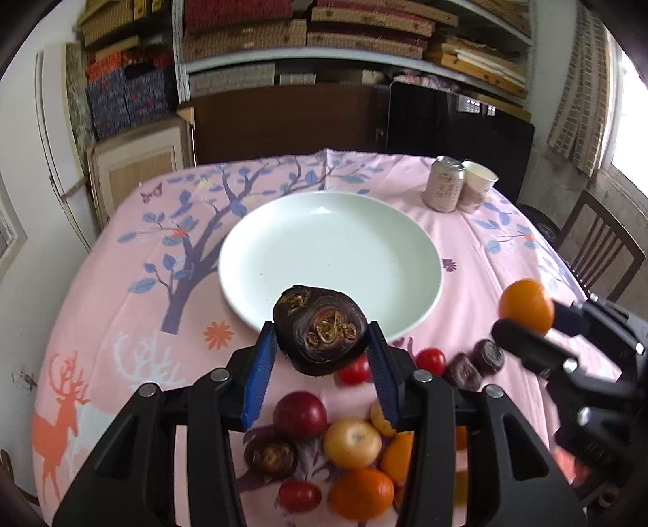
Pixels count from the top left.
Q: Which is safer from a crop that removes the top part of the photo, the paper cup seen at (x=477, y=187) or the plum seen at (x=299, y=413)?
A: the plum
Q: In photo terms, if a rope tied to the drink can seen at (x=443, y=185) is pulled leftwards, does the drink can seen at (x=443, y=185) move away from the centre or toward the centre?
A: toward the centre
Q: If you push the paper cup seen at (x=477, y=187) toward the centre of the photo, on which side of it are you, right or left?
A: right
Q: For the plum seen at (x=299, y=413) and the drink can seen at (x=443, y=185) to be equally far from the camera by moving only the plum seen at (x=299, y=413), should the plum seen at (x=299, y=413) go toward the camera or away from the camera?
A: away from the camera
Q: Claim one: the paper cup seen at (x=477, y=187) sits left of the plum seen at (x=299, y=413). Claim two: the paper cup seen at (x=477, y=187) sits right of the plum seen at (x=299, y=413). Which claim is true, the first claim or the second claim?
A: the second claim
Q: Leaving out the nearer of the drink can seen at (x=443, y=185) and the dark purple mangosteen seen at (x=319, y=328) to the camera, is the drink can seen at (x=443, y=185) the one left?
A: yes
